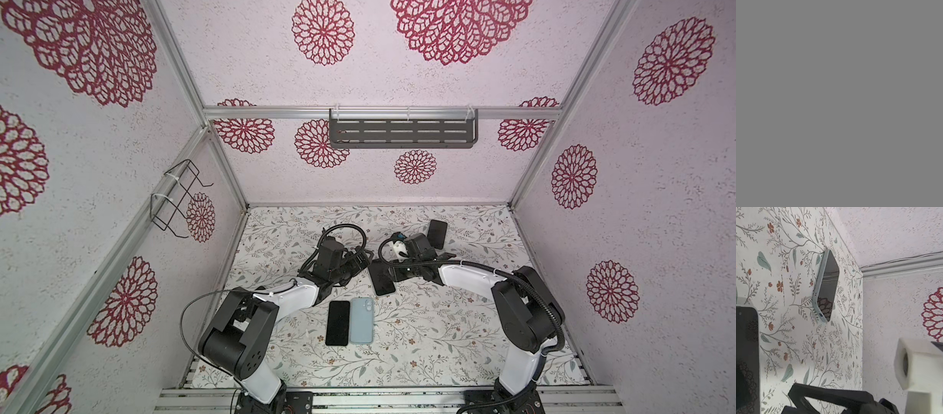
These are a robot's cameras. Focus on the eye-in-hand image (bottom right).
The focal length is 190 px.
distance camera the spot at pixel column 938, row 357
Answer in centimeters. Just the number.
15.4
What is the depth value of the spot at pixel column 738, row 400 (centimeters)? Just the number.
18.4
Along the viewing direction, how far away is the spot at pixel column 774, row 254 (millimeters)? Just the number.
264
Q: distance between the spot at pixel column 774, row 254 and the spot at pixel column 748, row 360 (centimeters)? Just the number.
14.9
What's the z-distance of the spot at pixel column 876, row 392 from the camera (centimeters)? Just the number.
74.0
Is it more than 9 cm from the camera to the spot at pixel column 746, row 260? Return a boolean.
true
